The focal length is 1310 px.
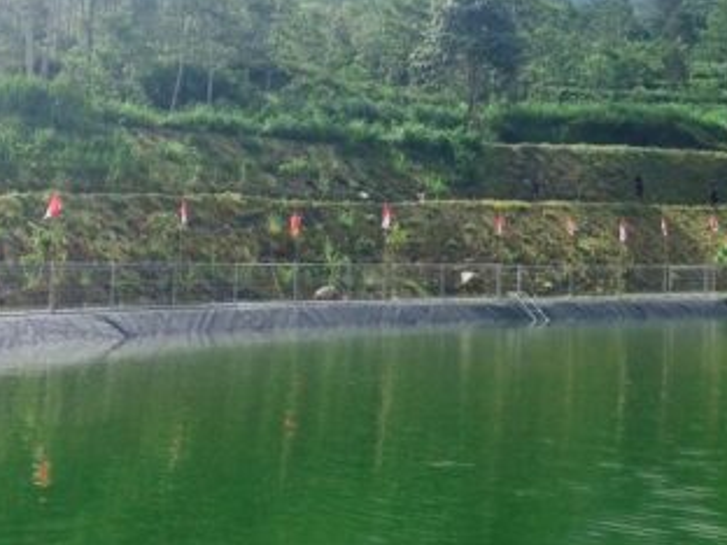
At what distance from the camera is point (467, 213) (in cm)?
5852

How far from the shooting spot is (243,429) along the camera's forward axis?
22.2 meters

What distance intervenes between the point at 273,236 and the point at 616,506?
3858 centimetres

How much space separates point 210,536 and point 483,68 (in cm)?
6326

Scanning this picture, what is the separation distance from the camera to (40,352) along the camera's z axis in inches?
1429

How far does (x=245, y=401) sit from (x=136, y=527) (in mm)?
10649

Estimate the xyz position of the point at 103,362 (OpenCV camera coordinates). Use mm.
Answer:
(-6252, 2126, 33855)

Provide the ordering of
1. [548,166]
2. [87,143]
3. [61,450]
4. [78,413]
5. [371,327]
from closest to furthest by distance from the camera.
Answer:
[61,450] → [78,413] → [371,327] → [87,143] → [548,166]

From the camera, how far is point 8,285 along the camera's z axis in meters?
42.5

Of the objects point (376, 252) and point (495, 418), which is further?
point (376, 252)

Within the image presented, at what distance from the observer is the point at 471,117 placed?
7208 centimetres

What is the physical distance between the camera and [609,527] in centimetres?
1453

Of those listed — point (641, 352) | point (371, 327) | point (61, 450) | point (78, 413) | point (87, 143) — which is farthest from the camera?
point (87, 143)

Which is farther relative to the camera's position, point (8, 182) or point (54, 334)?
point (8, 182)

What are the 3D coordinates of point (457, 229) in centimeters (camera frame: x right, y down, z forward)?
(413, -188, 5734)

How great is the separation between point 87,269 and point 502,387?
19.8 meters

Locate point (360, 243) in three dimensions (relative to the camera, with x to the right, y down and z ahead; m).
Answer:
(-0.09, -1.23, 54.77)

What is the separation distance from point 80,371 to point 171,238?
19.4 meters

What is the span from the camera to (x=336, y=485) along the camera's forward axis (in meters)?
17.4

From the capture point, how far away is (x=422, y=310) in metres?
46.8

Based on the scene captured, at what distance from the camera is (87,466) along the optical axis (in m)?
18.9

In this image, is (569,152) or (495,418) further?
(569,152)

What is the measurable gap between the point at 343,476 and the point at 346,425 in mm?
4601
